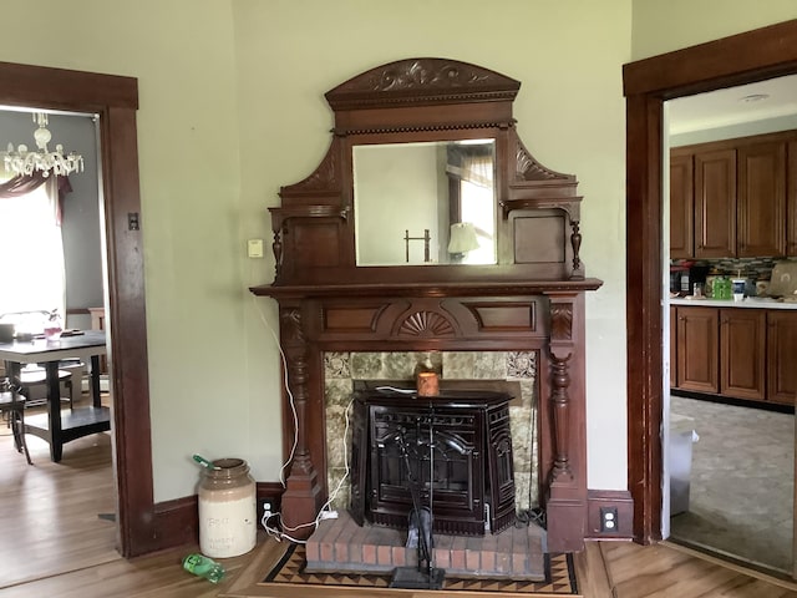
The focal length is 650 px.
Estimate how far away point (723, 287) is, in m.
5.883
